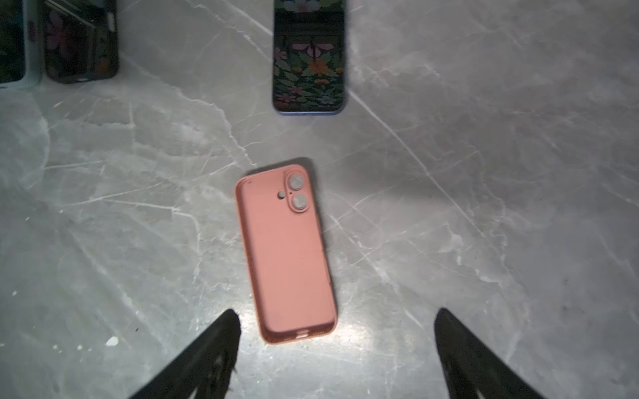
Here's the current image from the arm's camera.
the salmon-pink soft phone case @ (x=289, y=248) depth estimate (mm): 217
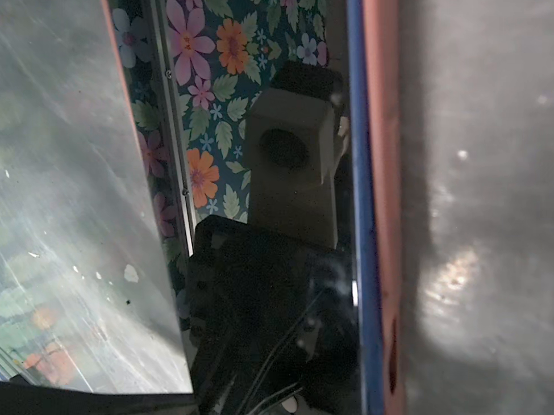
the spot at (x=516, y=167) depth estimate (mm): 61
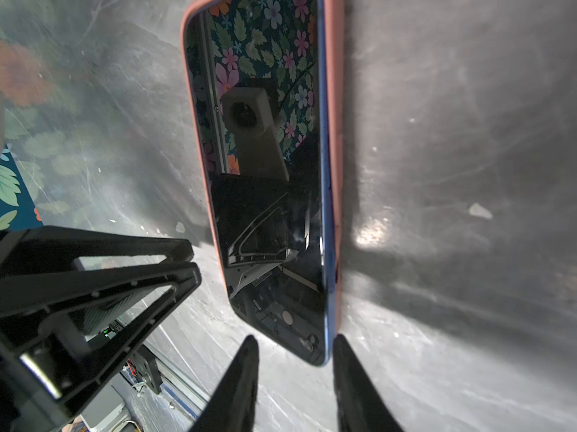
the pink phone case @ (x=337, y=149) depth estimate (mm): 84
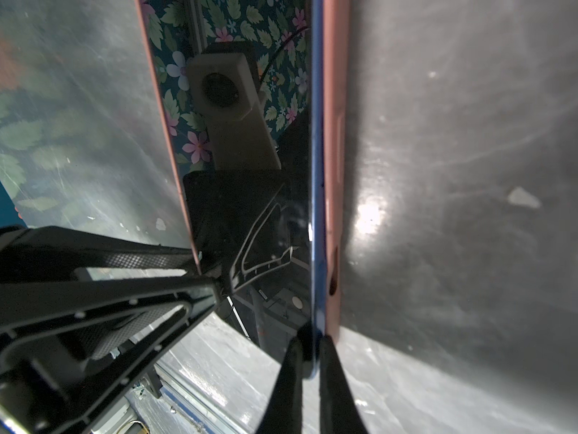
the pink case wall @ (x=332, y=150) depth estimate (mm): 67
